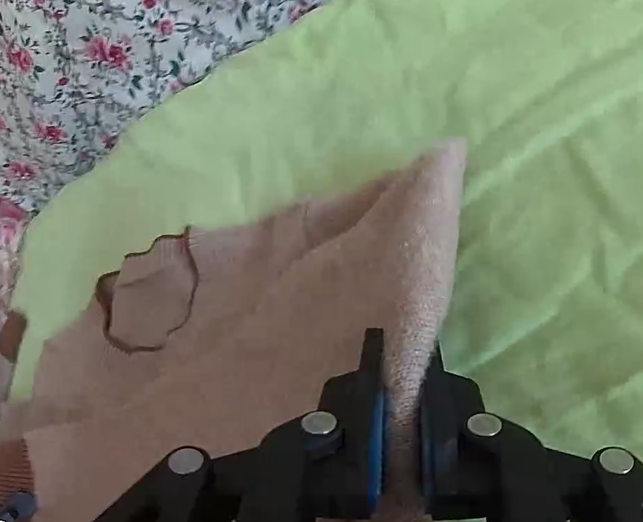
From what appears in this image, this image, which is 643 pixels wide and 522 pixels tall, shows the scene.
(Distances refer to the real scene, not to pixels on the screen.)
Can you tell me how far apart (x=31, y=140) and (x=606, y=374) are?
0.607 meters

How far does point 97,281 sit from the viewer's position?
0.384 meters

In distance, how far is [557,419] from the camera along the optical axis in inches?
4.64

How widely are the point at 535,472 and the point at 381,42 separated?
0.258m

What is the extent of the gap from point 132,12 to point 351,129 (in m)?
0.262

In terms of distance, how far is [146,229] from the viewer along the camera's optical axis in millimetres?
358

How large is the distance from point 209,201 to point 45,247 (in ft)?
1.070

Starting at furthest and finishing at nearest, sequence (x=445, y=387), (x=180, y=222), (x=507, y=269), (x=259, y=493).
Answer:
(x=180, y=222) → (x=507, y=269) → (x=445, y=387) → (x=259, y=493)

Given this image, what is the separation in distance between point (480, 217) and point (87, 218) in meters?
0.426

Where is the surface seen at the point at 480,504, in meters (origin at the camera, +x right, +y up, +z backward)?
(0.027, -0.045, -0.065)

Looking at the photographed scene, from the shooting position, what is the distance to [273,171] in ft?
0.921

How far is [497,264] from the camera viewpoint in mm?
157

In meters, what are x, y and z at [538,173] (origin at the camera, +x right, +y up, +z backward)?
(0.089, 0.036, -0.160)

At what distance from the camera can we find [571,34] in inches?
6.67

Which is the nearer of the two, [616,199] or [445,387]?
[445,387]

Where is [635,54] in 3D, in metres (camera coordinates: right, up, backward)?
(0.144, 0.097, -0.144)

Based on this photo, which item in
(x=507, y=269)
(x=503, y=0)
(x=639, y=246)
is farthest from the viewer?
(x=503, y=0)

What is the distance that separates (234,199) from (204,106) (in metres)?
0.109

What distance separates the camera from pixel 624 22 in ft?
0.498

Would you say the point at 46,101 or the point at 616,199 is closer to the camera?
the point at 616,199

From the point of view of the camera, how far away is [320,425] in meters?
0.080

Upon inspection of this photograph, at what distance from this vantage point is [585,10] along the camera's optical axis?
168 mm

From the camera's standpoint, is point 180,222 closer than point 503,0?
No
